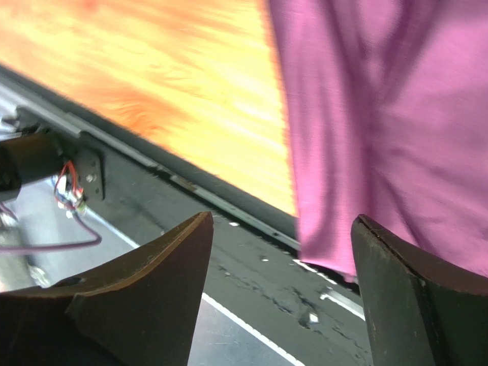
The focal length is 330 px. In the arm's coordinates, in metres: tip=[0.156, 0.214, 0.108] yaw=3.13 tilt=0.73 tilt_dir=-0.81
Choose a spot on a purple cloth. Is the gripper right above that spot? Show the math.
Purple cloth: at (449, 90)
Spot straight below the gripper: (356, 161)
Offset right in the image ≈ 0.050 m
Offset up in the image ≈ 0.050 m
Image right, in the arm's axes = (cos(yaw), sin(yaw)) = (cos(3.13), sin(3.13)) = (-1.000, 0.012)
Image up, in the arm's axes = (-sin(yaw), cos(yaw)) = (-0.012, -1.000)
Move = offset right × image right + offset up × image up = 0.050 × (-1.000, 0.012) + 0.050 × (-0.012, -1.000) = (-0.051, -0.049) m
Goal = tip + move = (0.156, 0.214) + (-0.051, -0.049) = (0.105, 0.165) m
Distance to move = √((-0.051)² + (-0.049)²) = 0.071 m
Lined up (within 0.02 m)? 0.071 ≥ 0.02, so no
